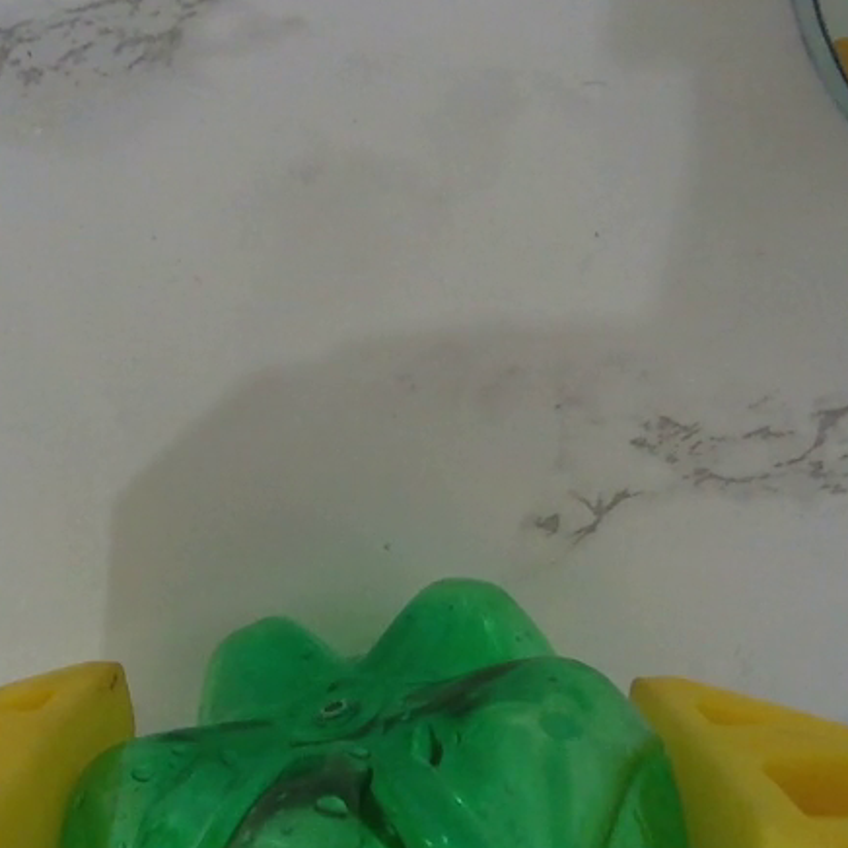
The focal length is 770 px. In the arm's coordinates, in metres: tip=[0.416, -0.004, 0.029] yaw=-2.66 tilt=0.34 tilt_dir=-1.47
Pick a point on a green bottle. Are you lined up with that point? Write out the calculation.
Green bottle: at (467, 751)
Going straight down, the gripper lands at: (365, 651)
Gap right in the picture ≈ 0.004 m
Gap up in the picture ≈ 0.009 m, ignoring height (the point only appears below the landing spot because of the viewpoint)
Picture right, in the arm's axes = (cos(yaw), sin(yaw)) = (cos(-2.66), sin(-2.66)) = (-0.886, -0.463)
Picture up, in the arm's axes = (-sin(yaw), cos(yaw)) = (0.463, -0.886)
Move = gap right · picture right + gap up · picture up = 0.004 · (-0.886, -0.463) + 0.009 · (0.463, -0.886) = (0.001, -0.010) m
Goal = tip + move = (0.416, -0.004) + (0.001, -0.010) = (0.417, -0.014) m
Length of the move = √(0.001² + (-0.010)²) = 0.010 m
Lined up (within 0.02 m)? 0.010 < 0.02, so yes
